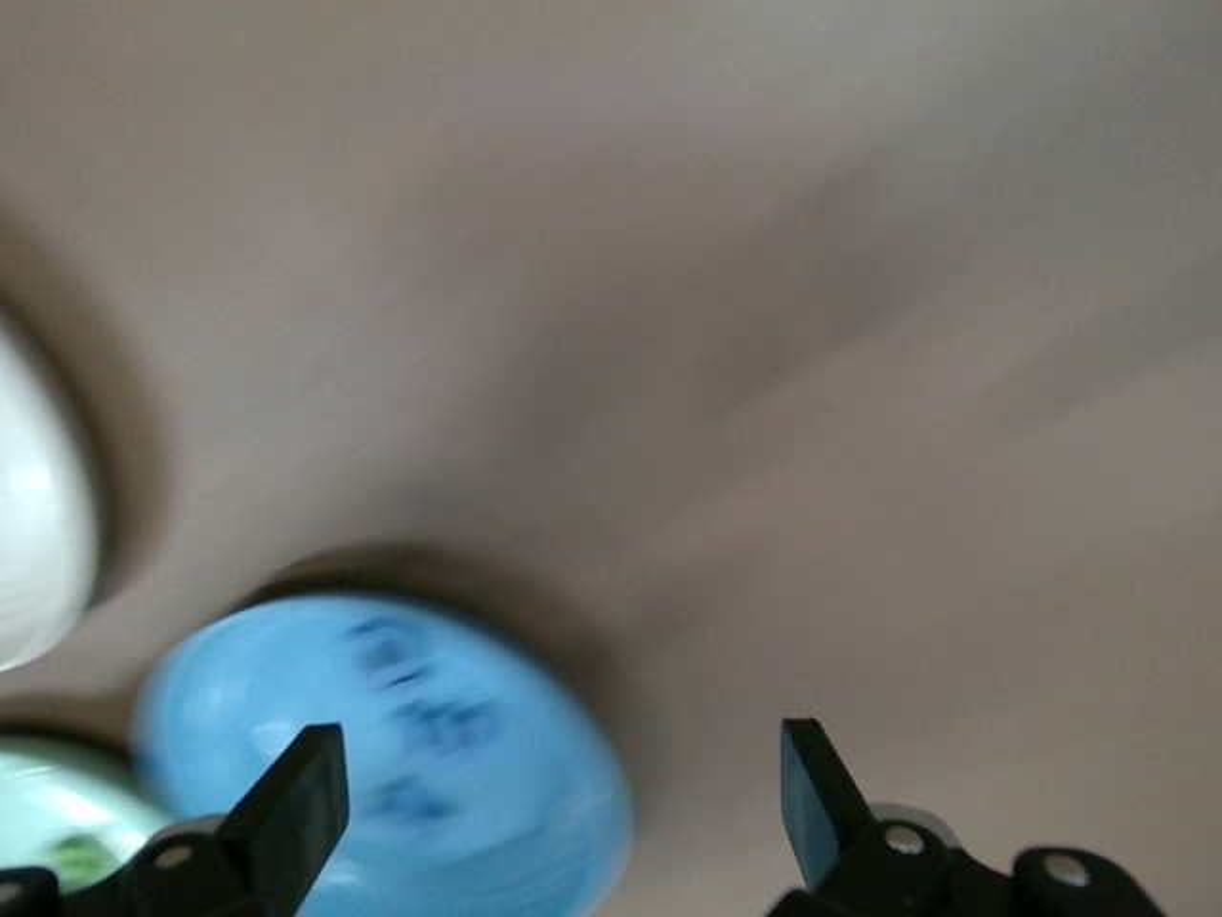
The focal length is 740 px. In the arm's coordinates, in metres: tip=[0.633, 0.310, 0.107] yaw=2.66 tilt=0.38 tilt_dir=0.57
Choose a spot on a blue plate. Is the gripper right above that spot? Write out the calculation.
Blue plate: at (485, 784)
Spot straight below the gripper: (642, 500)
Gap right in the picture ≈ -0.063 m
Gap up in the picture ≈ -0.131 m
Picture right, in the arm's axes = (cos(yaw), sin(yaw)) = (cos(2.66), sin(2.66)) = (-0.886, 0.463)
Picture up, in the arm's axes = (-sin(yaw), cos(yaw)) = (-0.463, -0.886)
Move = gap right × picture right + gap up × picture up = -0.063 × (-0.886, 0.463) + (-0.131) × (-0.463, -0.886) = (0.116, 0.087) m
Target = tip + move = (0.633, 0.310) + (0.116, 0.087) = (0.749, 0.397) m
Length of the move = √(0.116² + 0.087²) = 0.145 m
Lined up (within 0.02 m)? 0.145 ≥ 0.02, so no
